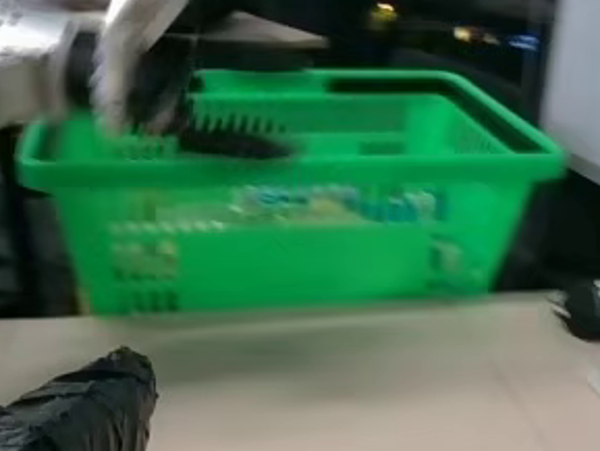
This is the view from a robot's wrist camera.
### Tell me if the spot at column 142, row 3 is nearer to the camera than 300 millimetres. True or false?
False.

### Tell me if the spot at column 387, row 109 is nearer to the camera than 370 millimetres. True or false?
False.

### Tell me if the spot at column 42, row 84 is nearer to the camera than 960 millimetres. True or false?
True.

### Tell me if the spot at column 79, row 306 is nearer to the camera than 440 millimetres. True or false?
False.

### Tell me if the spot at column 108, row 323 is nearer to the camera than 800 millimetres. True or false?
True.

